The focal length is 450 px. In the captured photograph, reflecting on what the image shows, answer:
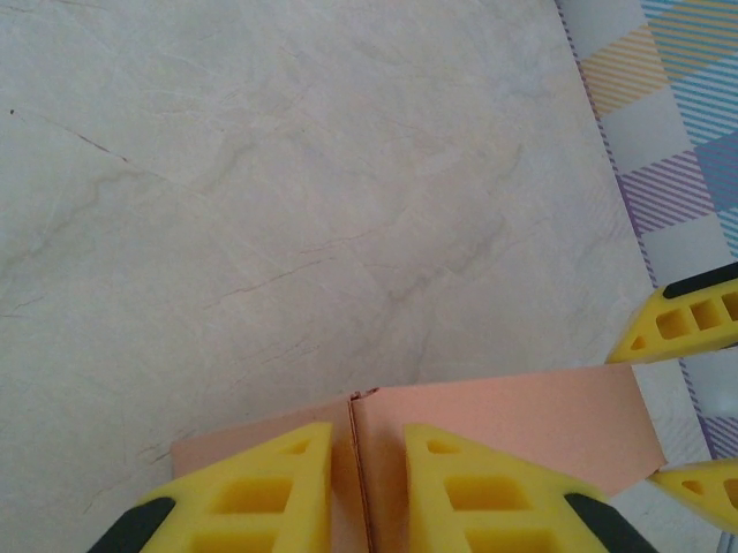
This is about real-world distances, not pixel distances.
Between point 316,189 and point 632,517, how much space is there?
0.378 m

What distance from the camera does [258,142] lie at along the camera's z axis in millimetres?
217

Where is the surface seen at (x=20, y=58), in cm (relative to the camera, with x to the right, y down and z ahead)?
(-12.0, -7.7, 15.7)

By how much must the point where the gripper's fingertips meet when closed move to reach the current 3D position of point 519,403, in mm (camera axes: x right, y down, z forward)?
(44, 1, 36)

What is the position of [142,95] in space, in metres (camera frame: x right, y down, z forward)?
(-0.090, -0.075, 0.184)

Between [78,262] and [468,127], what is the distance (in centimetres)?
29.2

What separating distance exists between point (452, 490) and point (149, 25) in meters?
0.216

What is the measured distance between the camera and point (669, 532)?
1.362 ft

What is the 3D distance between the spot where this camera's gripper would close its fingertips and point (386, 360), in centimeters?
14.5

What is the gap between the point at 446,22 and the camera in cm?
37.4

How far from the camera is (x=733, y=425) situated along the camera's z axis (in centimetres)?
58.3

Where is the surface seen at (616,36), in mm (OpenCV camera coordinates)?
(347, -331, 612)

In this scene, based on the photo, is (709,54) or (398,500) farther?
(709,54)

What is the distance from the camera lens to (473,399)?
117 mm

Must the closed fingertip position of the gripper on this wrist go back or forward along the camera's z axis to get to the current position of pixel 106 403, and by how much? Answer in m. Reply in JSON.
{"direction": "forward", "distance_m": 0.056}

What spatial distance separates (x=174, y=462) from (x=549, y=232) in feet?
1.169

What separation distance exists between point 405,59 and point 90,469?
302mm

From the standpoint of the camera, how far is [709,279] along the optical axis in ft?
0.587

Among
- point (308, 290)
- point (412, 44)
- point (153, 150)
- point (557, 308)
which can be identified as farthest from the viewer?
point (557, 308)

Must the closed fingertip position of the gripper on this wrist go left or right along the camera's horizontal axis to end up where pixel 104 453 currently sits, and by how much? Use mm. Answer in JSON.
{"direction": "left", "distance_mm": 84}

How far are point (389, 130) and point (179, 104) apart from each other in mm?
134

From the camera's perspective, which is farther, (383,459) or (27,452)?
(27,452)

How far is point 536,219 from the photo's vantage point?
1.292ft

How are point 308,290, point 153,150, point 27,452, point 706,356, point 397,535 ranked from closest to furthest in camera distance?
point 397,535 → point 27,452 → point 153,150 → point 308,290 → point 706,356

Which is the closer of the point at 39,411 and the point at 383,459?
the point at 383,459

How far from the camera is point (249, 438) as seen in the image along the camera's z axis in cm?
12.3

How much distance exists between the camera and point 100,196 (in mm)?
164
